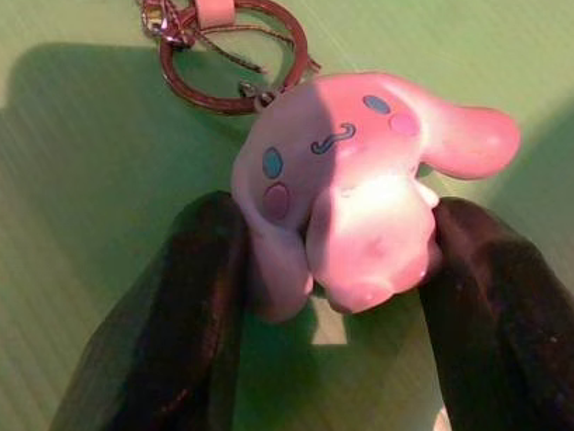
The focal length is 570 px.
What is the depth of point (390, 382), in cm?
10.1
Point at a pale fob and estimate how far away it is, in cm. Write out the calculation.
Position in the image: (330, 195)
Edge pixels: (366, 74), (391, 297)
Span in the image = sqrt((391 - 366)^2 + (297 - 74)^2) = 224 px
Real span: about 3.6 cm
Distance = focal length * real span / span in the image = 570 * 3.6 / 224 = 9.2 cm
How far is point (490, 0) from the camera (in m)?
0.138
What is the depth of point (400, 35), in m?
0.130
